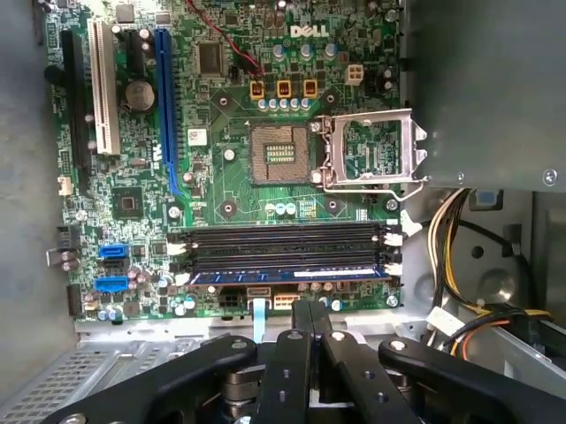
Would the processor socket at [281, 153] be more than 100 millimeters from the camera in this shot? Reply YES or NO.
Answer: YES
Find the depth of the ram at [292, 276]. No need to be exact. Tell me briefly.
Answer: Approximately 238 millimeters.
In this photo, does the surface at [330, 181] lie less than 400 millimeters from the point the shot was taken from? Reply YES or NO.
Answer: YES
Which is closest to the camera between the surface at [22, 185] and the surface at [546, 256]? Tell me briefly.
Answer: The surface at [22, 185], I think.
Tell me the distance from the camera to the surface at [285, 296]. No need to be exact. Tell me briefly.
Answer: Around 246 millimeters.
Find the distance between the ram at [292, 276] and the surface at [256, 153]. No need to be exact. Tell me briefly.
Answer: Best guess: 89 millimeters.
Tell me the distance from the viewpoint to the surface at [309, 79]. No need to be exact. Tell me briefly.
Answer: Around 236 millimeters.
